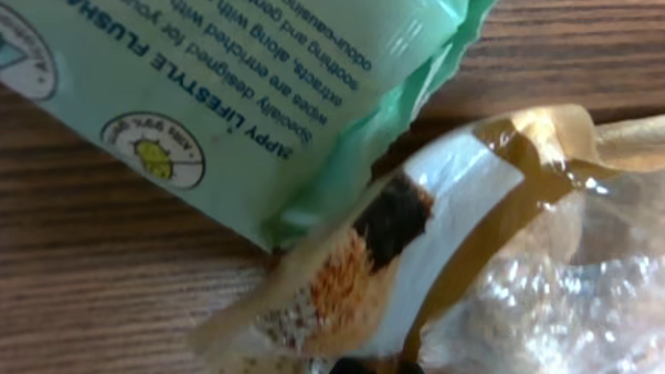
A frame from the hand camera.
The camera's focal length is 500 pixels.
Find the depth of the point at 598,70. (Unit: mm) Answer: approximately 95 mm
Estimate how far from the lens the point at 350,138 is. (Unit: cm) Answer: approximately 7.1 cm
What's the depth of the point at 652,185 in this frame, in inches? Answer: approximately 3.7 in
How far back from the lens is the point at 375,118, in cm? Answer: approximately 7.0 cm
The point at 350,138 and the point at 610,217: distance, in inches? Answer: approximately 2.4 in
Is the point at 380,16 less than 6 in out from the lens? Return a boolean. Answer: true
